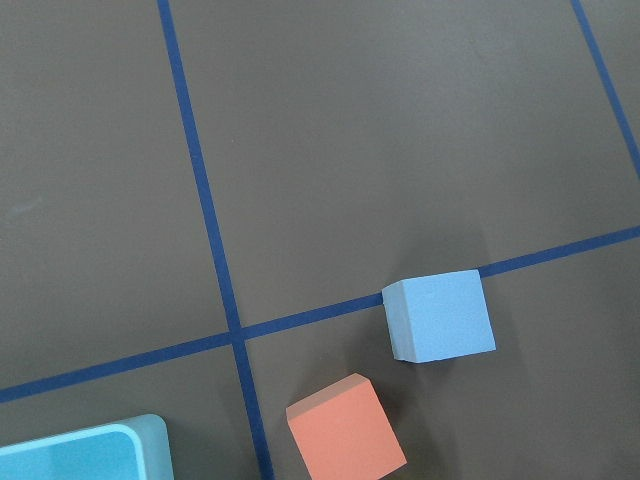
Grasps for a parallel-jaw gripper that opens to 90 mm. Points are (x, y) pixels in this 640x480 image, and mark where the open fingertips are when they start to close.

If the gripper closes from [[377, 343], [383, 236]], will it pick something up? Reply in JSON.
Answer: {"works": false, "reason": "slips"}

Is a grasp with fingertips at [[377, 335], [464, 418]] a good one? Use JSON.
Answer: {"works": false, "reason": "slips"}

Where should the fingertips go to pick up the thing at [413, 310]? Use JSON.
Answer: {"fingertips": [[428, 261], [437, 374]]}

